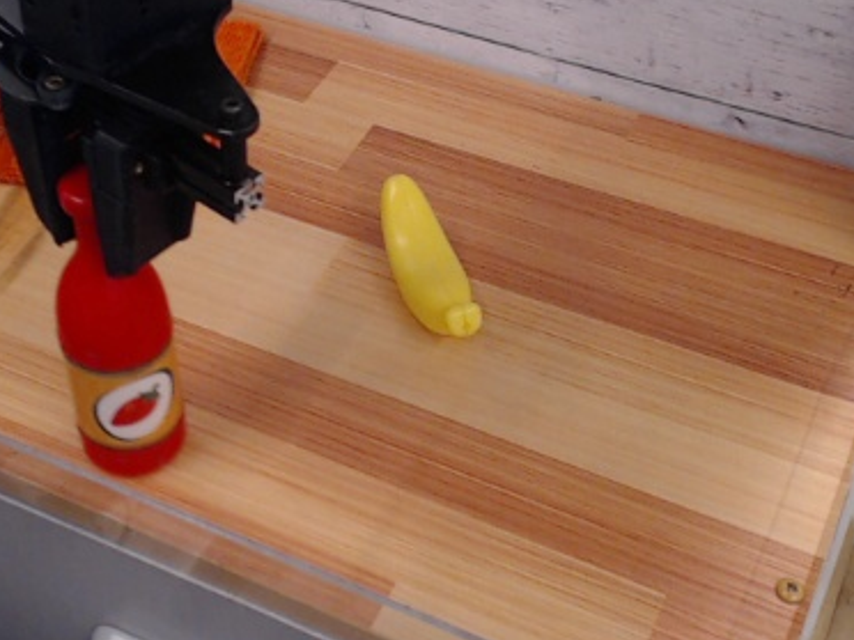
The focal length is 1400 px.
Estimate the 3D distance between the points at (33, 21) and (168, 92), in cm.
3.9
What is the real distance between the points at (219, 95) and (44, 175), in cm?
6.9
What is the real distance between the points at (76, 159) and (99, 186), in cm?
3.1
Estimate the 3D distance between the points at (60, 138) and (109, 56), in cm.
4.6
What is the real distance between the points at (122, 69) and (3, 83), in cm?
4.1
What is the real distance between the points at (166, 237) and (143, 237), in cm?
0.9
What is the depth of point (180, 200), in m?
0.366
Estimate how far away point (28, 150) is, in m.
0.356
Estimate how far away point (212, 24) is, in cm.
33.7
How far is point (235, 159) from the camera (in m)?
0.320
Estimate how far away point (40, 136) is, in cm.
35.3
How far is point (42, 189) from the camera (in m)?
0.364
